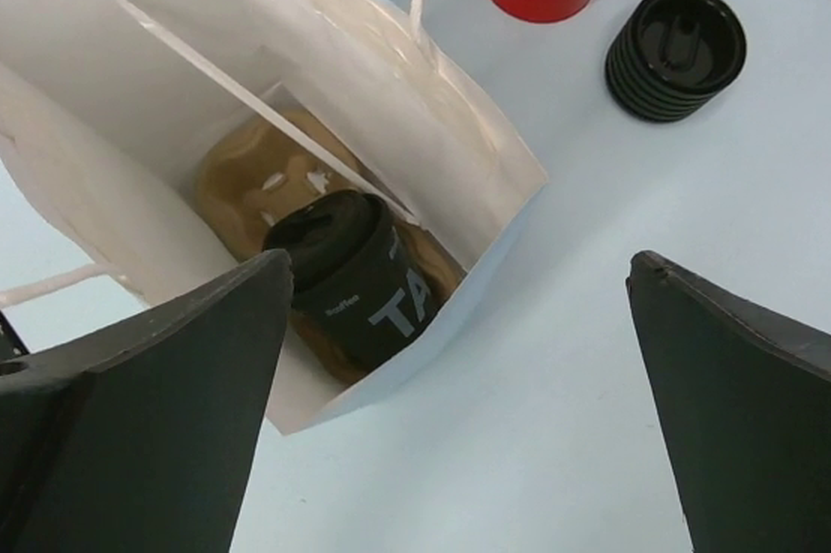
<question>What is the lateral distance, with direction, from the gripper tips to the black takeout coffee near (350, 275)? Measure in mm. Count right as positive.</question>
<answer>-61</answer>
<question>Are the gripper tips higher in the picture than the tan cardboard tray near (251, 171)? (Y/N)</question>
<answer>N</answer>
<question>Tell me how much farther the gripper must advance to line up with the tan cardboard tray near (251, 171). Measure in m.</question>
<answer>0.210</answer>
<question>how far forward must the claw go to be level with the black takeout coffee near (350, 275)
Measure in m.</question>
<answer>0.092</answer>
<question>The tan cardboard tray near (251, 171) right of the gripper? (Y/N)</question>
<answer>N</answer>
